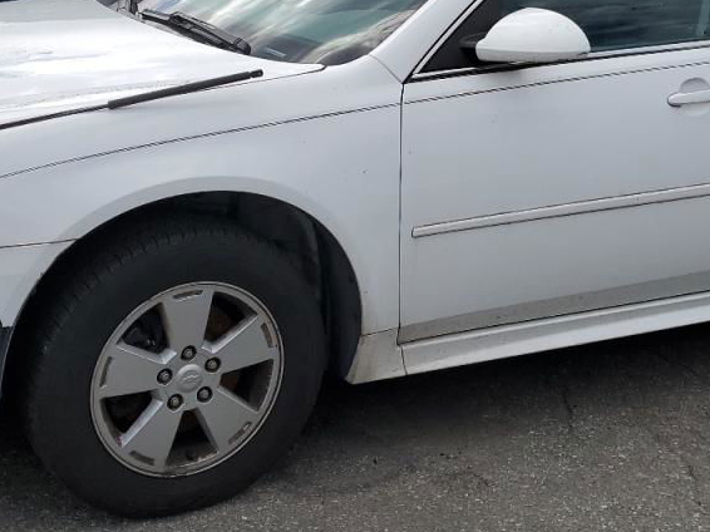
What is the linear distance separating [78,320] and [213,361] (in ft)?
1.20

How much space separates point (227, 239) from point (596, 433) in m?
1.36

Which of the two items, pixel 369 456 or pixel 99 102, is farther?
pixel 369 456

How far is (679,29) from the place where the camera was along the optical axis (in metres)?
3.86

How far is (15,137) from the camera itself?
9.95ft

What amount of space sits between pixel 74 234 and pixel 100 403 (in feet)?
1.37

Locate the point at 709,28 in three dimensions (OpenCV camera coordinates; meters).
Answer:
(1.06, -0.71, 3.90)

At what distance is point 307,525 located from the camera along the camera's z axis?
3.35 metres

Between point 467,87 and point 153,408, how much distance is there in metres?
1.14

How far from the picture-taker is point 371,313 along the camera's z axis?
3470 mm

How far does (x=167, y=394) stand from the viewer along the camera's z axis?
3231 mm

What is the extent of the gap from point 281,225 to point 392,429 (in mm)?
823

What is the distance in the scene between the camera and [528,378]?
430cm

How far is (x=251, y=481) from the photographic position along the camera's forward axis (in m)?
3.44

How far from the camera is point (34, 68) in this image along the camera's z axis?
3.50 m

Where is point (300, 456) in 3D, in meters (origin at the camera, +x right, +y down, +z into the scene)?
(-0.15, 0.52, 3.72)

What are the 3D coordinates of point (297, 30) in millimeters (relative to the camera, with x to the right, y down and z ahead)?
(-159, -653, 3647)

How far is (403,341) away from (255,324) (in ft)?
1.55

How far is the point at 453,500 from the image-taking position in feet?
11.5

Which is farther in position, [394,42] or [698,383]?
[698,383]

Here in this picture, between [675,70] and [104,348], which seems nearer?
[104,348]
